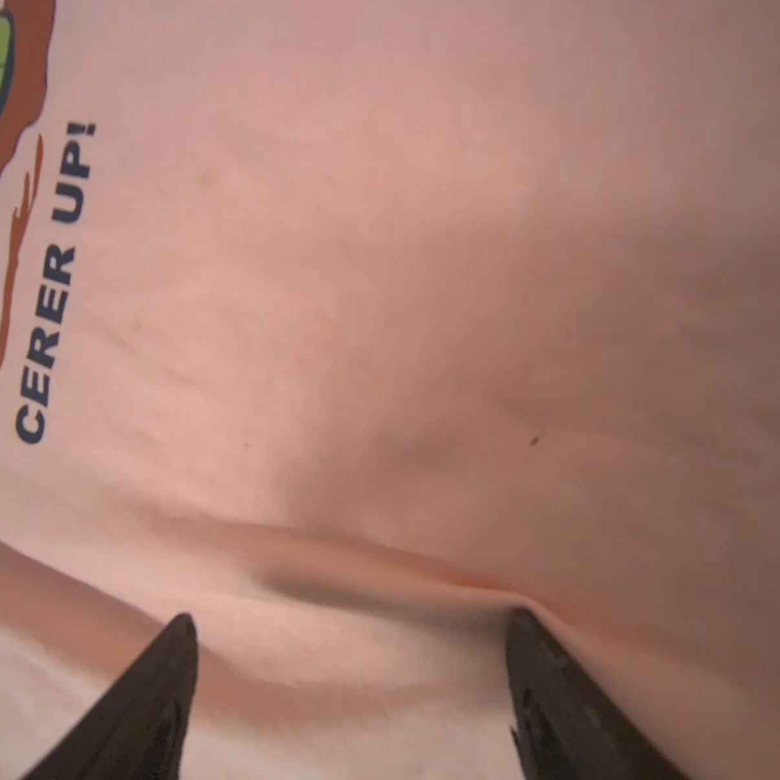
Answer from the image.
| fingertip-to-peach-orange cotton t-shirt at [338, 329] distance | 65 mm. |
